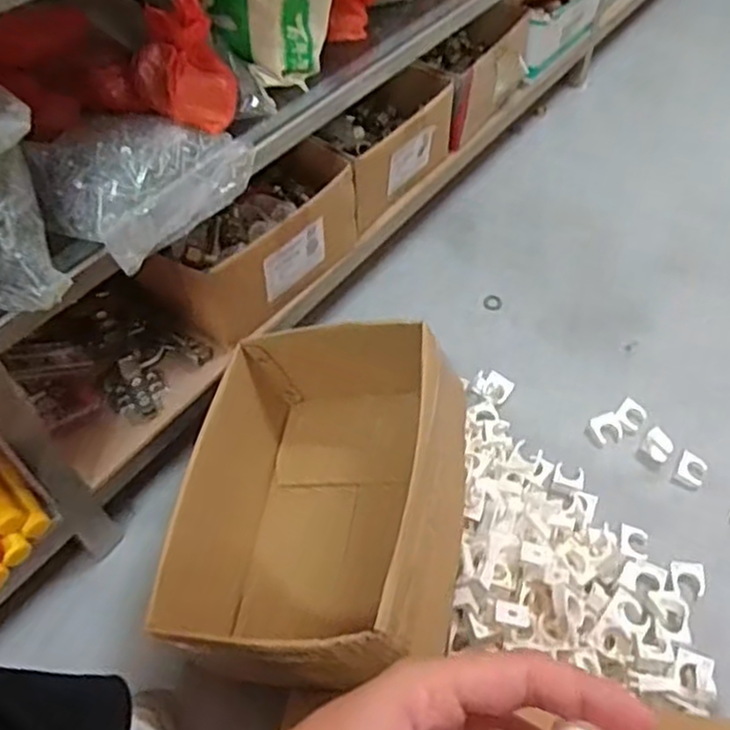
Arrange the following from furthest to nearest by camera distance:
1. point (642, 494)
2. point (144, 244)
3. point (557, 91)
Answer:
point (557, 91) > point (642, 494) > point (144, 244)

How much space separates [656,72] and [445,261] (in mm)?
684

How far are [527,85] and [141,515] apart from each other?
0.829m

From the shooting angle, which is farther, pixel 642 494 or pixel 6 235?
pixel 642 494

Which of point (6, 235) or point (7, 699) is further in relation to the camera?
point (6, 235)

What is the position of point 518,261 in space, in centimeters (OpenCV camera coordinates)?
(22.7, -15.3, 100.1)

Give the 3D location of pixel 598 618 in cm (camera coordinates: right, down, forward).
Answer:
(21.9, 23.3, 65.5)

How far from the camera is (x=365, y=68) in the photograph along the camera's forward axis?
70.4 cm

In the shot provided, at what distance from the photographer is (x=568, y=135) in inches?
46.21

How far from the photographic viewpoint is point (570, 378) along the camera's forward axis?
0.867 m

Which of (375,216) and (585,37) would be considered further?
(585,37)

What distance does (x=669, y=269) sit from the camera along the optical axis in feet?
3.230

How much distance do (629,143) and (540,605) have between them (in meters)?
0.853

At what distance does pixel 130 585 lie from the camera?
2.361 feet

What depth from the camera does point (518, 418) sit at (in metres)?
0.830

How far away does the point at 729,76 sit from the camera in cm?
129.0

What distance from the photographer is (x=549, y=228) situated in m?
1.047

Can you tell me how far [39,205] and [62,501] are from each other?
0.275 m

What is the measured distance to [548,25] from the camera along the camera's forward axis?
992 millimetres

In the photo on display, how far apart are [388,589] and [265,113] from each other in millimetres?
424

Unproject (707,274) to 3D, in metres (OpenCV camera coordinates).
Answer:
(0.502, -0.133, 0.972)

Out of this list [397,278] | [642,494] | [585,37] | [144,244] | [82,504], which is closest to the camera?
[144,244]

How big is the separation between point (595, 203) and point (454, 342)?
0.391 meters
